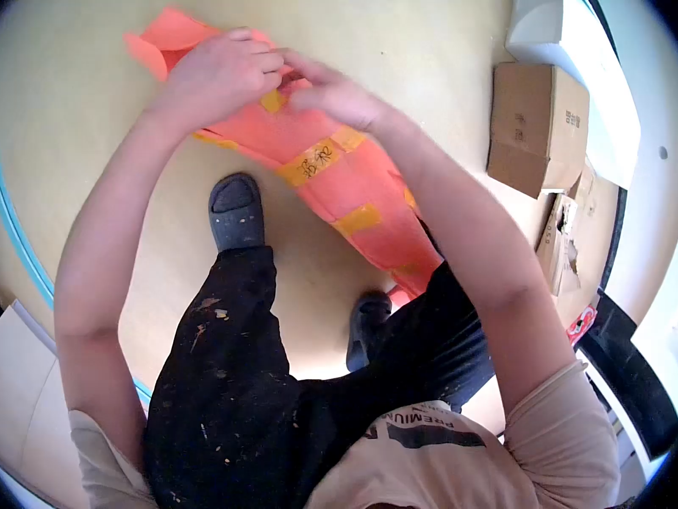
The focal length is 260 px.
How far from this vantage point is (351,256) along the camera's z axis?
0.657m

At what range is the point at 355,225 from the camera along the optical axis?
452 mm

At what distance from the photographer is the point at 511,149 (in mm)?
450

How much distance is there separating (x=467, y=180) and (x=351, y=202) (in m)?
0.217

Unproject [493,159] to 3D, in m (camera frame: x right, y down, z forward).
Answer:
(0.367, -0.218, 0.505)

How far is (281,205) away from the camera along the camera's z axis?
554mm

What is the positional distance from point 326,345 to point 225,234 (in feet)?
1.517

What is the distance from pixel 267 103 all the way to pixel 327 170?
13.9 cm

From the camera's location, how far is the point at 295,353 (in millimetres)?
727

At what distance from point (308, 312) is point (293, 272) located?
132mm

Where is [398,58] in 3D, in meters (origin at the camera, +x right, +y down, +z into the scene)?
(0.125, -0.388, 0.405)

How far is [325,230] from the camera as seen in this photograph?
24.08 inches

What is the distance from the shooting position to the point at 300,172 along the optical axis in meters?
0.386

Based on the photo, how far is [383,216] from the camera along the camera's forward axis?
447mm

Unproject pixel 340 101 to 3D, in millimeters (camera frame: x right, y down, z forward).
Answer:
(3, -148, 222)

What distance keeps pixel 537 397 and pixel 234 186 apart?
1.718 feet

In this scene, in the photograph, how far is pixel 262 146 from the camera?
352mm
